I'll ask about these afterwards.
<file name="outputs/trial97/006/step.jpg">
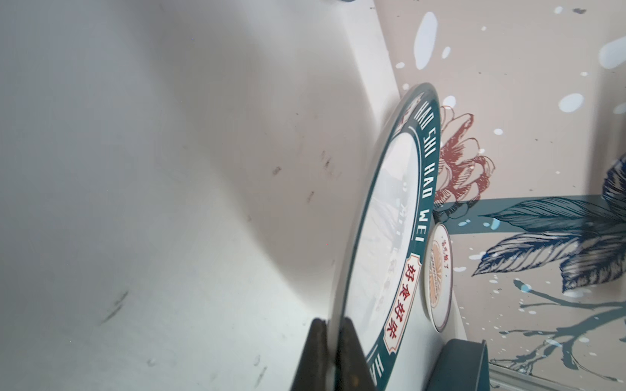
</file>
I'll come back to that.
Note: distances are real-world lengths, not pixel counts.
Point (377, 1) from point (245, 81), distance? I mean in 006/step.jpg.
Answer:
26.7 centimeters
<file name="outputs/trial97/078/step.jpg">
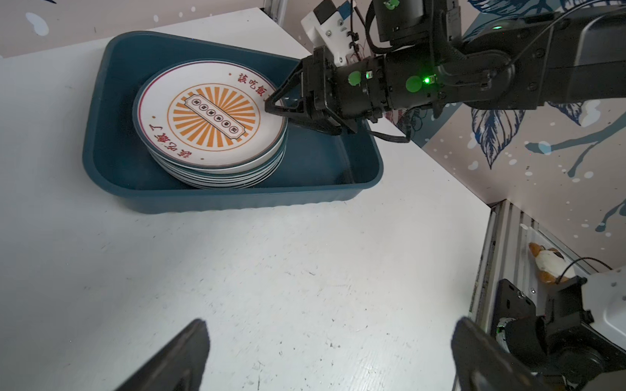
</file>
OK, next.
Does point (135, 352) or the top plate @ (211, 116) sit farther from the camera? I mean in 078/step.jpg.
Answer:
The top plate @ (211, 116)
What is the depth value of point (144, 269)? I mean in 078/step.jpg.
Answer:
28.9 centimeters
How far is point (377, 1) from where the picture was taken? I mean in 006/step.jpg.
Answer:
32.1 centimeters
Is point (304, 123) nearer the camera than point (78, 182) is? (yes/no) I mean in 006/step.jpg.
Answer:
No
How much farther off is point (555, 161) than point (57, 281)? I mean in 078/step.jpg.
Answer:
20.3 centimeters
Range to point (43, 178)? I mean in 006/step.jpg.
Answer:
9.7 centimeters
